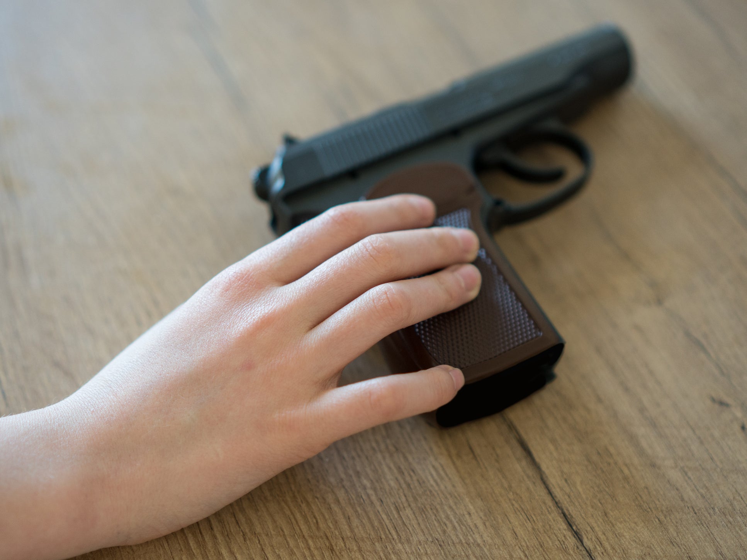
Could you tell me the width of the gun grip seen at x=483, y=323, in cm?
5 centimetres.

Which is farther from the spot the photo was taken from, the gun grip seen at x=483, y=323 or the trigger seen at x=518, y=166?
The trigger.

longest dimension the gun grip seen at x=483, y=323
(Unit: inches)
3 inches.

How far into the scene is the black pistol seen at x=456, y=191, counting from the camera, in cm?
25 centimetres.

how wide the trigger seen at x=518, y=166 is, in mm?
7 millimetres.

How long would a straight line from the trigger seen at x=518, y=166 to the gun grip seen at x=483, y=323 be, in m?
0.08 metres.

